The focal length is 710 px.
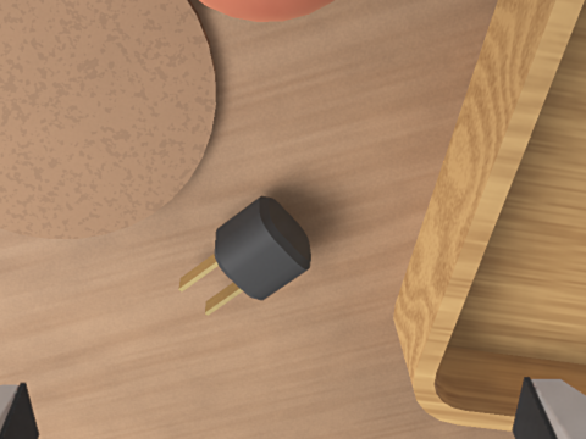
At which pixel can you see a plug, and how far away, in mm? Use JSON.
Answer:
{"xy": [255, 253], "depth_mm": 214}

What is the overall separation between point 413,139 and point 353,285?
0.058m

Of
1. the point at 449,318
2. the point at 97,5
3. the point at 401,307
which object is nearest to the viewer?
the point at 97,5

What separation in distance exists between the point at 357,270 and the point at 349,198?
0.029m

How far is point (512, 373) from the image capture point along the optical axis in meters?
0.258

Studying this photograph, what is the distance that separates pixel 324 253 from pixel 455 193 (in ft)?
0.170

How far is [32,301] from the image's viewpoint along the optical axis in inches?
9.73

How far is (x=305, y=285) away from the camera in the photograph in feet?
0.820

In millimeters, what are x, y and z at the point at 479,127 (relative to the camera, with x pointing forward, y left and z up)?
(203, -52, 26)

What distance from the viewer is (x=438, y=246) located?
221 mm

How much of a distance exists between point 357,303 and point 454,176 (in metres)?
0.063

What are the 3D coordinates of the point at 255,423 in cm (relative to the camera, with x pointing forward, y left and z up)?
(28.3, 1.5, -8.2)

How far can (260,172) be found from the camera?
227 mm

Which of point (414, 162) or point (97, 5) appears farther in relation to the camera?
point (414, 162)

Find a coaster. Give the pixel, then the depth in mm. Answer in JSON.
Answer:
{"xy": [43, 105], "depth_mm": 207}

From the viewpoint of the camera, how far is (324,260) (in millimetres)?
245

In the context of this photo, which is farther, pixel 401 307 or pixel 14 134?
pixel 401 307

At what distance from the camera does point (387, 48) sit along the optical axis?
208 millimetres

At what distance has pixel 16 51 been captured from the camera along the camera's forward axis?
0.650ft
